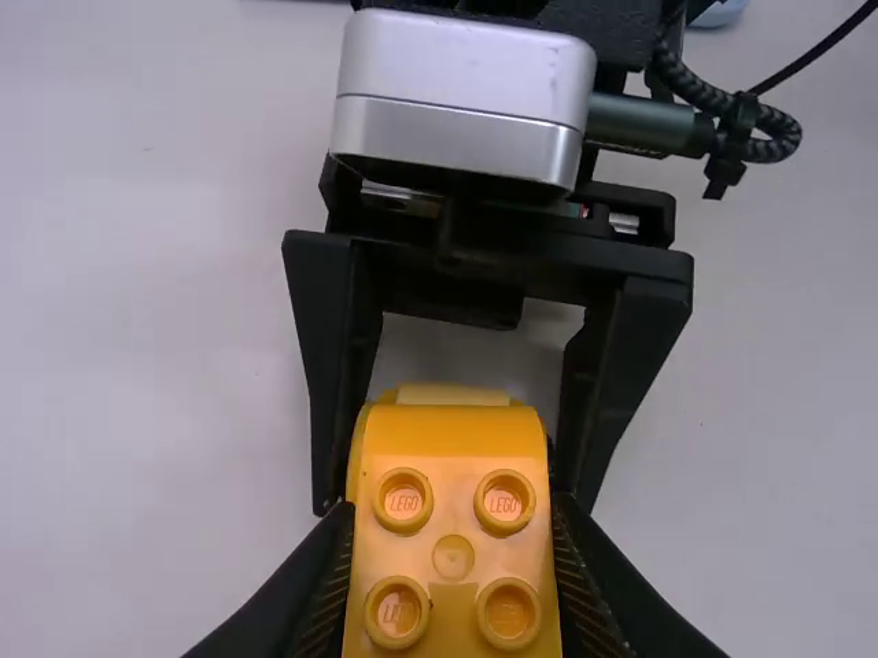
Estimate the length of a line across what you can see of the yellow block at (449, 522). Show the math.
Real size: about 3.0 cm
Edge pixels: (356, 522), (549, 522)
Size in pixels = 549 - 356 = 193 px
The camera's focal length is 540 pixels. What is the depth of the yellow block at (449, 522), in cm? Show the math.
Distance from the camera = focal length * real size / size in pixels = 540 * 3.0 / 193 = 8.4 cm
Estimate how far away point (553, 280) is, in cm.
15.2
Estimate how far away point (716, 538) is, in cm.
16.6
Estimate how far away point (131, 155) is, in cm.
27.2
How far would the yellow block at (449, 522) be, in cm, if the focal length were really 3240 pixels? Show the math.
Distance from the camera = focal length * real size / size in pixels = 3240 * 3.0 / 193 = 50.4 cm
